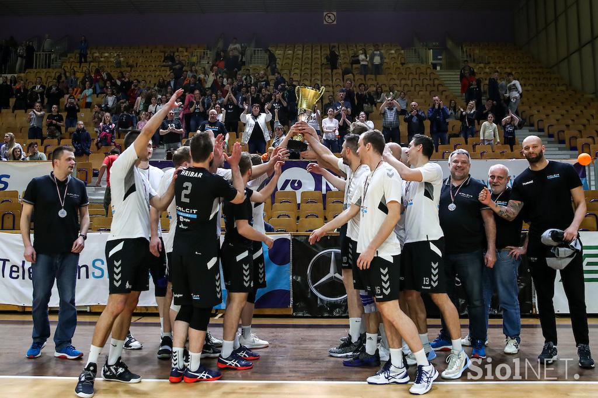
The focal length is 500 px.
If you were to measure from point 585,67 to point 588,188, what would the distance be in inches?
439

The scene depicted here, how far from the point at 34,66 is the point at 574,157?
22.1 metres

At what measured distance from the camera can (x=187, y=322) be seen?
4250 mm

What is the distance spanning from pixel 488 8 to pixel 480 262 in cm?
2300

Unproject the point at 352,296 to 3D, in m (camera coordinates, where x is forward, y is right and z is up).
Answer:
(5.00, 0.53, -0.98)

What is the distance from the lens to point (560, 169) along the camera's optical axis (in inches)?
190

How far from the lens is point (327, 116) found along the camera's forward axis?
12734mm

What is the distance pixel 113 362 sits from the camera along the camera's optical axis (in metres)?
4.28

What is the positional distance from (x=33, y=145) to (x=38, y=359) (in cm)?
747

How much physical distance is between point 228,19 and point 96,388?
75.6 feet

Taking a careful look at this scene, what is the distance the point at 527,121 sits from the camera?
17172mm

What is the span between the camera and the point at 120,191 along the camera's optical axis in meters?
4.31

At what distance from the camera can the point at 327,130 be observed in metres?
11.9

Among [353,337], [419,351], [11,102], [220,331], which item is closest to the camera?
[419,351]

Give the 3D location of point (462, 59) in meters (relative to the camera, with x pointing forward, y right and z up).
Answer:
(22.58, 7.38, 6.27)

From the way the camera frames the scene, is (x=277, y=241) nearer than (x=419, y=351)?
No

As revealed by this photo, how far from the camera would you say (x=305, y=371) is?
4.47 m

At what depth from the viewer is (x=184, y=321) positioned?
13.9ft

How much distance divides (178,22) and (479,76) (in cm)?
1459

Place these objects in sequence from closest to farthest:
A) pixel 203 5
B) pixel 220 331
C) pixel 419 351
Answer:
pixel 419 351 < pixel 220 331 < pixel 203 5

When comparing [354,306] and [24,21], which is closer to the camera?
[354,306]

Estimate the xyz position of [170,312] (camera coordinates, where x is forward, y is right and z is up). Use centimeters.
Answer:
(484, -124, -110)

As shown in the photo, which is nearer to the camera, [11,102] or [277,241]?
[277,241]
